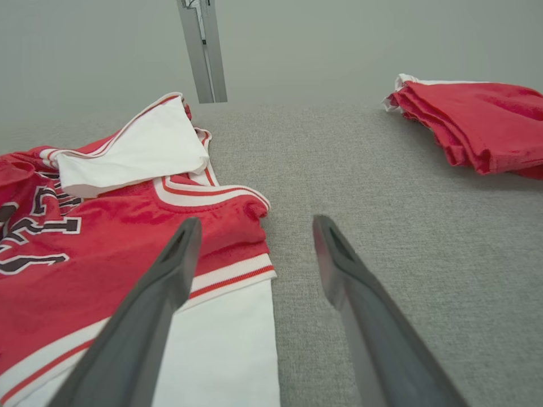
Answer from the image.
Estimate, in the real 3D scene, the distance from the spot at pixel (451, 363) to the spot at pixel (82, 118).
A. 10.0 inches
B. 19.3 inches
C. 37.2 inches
B. 19.3 inches
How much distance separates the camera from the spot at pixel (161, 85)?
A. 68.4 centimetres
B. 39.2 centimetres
A. 68.4 centimetres
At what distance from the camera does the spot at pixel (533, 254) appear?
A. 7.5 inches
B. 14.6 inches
A. 7.5 inches
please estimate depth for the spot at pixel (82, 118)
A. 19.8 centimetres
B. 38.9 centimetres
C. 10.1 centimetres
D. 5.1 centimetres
B. 38.9 centimetres
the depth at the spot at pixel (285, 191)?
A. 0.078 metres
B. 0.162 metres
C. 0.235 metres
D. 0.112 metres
C. 0.235 metres
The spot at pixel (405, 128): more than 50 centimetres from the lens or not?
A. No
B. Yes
A. No
